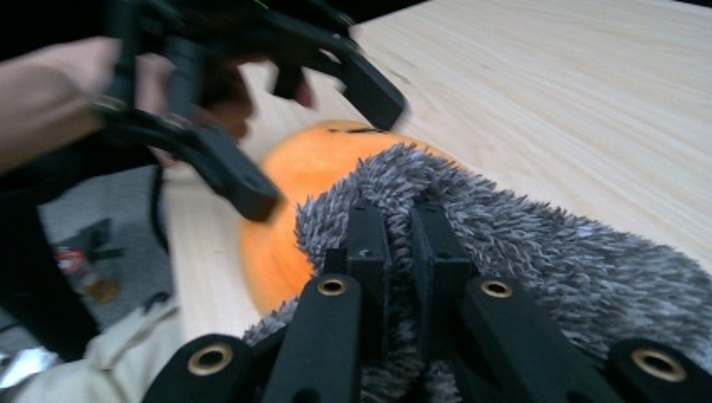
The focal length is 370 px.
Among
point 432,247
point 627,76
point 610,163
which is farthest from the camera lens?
point 627,76

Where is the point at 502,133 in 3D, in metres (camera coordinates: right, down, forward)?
(0.124, -0.057, 0.306)

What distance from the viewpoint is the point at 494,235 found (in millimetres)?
106

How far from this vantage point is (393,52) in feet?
1.479

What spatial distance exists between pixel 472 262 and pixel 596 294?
44 mm

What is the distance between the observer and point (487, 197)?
0.389 feet

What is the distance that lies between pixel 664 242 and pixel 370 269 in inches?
8.85

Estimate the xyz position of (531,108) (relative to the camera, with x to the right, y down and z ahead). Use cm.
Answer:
(15.7, -8.3, 32.4)

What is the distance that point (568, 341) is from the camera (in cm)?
5.3

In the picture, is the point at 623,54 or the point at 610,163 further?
the point at 623,54

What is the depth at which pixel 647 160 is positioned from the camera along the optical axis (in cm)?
25.8

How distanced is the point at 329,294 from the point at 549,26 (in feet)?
1.628

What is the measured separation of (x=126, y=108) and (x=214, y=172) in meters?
0.038

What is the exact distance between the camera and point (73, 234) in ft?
4.486

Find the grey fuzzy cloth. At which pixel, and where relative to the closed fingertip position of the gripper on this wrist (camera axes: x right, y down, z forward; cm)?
(538, 244), offset (4.2, 0.6, -1.1)

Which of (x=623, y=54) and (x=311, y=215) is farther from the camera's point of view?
(x=623, y=54)

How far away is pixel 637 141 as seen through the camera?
0.272 meters

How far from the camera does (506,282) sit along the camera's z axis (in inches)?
2.68
